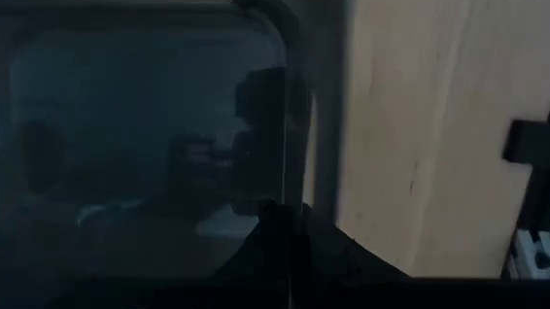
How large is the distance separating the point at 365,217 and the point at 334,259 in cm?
15.2

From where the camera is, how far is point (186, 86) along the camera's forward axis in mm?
175

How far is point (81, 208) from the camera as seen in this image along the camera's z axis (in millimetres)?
186

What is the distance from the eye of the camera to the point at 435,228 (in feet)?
0.69

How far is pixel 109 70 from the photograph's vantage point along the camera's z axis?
0.563 feet

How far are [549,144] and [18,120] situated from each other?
0.31m

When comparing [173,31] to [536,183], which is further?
[536,183]

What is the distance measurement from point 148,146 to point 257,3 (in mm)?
104

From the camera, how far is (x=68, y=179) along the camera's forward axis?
7.16 inches

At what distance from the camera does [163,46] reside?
17.0cm

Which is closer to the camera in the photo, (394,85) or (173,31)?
(173,31)

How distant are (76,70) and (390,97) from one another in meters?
0.18

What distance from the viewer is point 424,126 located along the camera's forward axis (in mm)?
198

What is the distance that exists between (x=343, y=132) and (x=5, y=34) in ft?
0.66

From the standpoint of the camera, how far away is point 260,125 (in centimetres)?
18.3

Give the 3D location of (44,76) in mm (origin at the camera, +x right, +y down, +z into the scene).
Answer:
(-131, -44, 174)

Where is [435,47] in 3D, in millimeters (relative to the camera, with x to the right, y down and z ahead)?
(94, -63, 189)

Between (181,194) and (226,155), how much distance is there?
3.7cm

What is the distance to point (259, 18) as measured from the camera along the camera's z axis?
176 mm

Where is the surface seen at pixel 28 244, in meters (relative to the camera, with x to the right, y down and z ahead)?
(-0.154, 0.056, 0.188)
